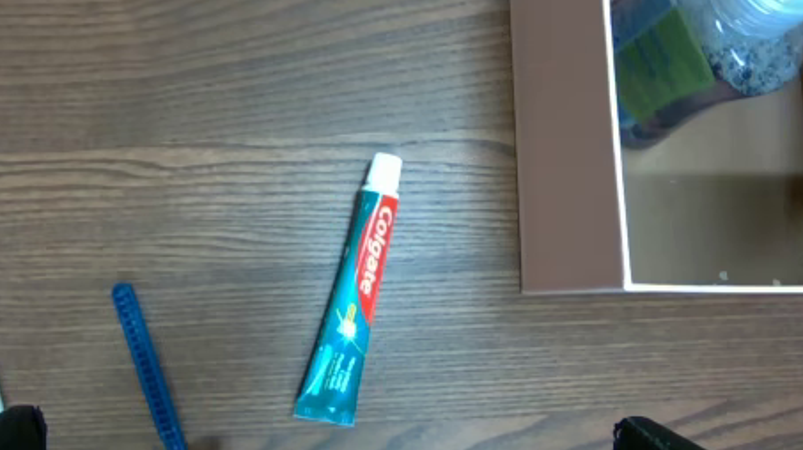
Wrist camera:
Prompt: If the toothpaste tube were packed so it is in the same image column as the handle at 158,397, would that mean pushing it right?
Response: no

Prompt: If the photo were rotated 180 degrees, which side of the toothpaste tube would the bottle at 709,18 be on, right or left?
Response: left

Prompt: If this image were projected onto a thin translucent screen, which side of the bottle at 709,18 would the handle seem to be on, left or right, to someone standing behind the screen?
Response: right

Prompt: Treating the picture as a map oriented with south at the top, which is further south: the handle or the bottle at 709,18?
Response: the bottle

